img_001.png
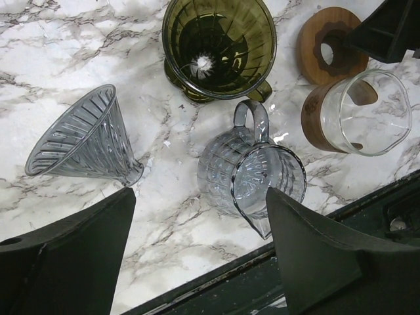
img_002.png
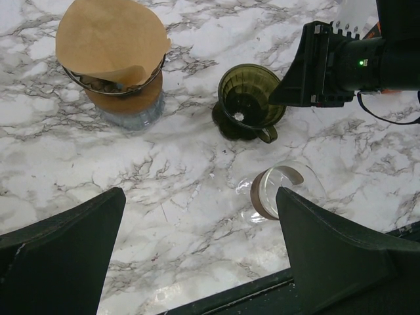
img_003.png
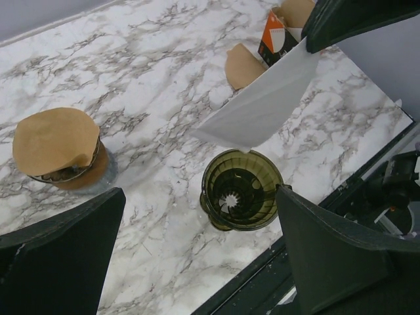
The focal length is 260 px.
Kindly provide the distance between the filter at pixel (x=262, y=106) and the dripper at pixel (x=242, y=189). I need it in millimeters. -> 200 mm
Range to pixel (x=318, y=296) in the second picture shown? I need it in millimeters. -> 94 mm
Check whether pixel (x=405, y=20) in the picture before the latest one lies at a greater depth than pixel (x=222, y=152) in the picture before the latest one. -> nope
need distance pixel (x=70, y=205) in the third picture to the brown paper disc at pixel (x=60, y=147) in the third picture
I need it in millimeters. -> 174 mm
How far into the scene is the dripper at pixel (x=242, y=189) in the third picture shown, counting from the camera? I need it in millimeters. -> 387 mm
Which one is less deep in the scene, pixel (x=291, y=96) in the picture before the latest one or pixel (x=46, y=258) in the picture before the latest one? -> pixel (x=46, y=258) in the picture before the latest one
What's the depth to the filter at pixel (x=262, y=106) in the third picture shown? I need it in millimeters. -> 207 mm
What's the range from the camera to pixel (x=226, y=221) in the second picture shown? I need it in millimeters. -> 414 mm
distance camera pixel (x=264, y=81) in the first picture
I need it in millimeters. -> 242 mm
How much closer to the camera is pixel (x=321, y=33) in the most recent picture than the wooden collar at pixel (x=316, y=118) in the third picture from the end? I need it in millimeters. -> 69 mm
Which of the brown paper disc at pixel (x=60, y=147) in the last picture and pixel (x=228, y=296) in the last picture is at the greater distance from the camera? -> pixel (x=228, y=296) in the last picture
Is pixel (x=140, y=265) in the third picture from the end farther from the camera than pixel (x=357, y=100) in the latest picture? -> nope
